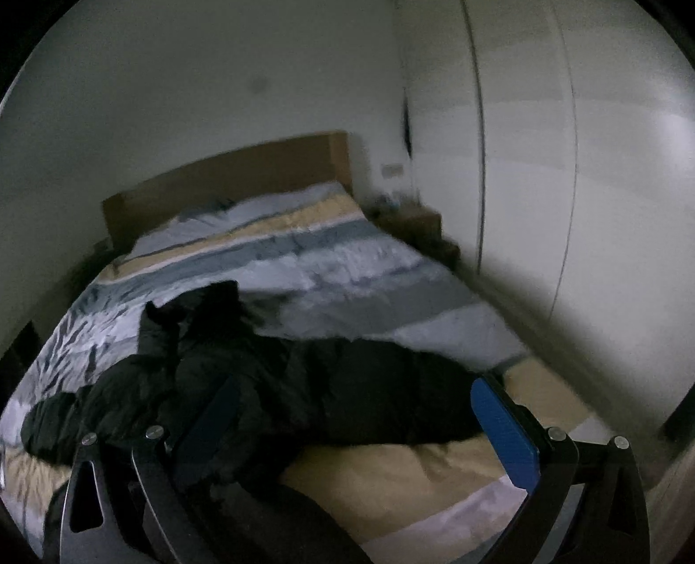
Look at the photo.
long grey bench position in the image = not in the image
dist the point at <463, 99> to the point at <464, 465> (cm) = 156.5
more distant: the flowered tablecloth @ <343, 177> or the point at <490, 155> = flowered tablecloth not visible
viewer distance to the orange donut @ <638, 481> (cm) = not in the image
